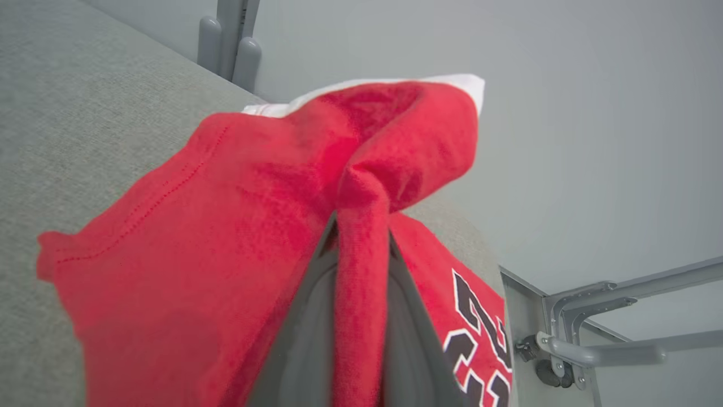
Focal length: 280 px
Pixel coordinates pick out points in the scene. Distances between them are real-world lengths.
range pixel (x=547, y=161) to pixel (x=357, y=42) = 17 inches
pixel (x=357, y=42) depth = 17 inches
closer to camera (pixel (x=668, y=214) vs pixel (x=593, y=52)) = pixel (x=593, y=52)
distance between pixel (x=668, y=214) and pixel (x=136, y=77) = 35 inches
range to pixel (x=136, y=77) = 8 inches
pixel (x=547, y=161) range from camera = 21 inches
distance between pixel (x=141, y=139) and pixel (x=395, y=56) = 15 inches
